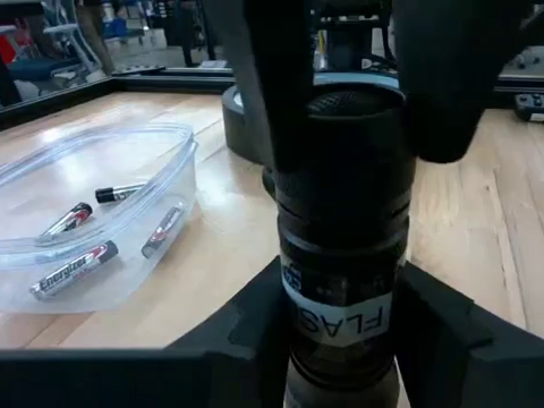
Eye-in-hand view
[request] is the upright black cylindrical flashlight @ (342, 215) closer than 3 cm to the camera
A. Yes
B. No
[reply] B
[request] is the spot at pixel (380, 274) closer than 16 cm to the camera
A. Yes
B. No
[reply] A
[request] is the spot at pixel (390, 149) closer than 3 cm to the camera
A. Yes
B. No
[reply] B
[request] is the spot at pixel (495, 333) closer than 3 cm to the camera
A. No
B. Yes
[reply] A
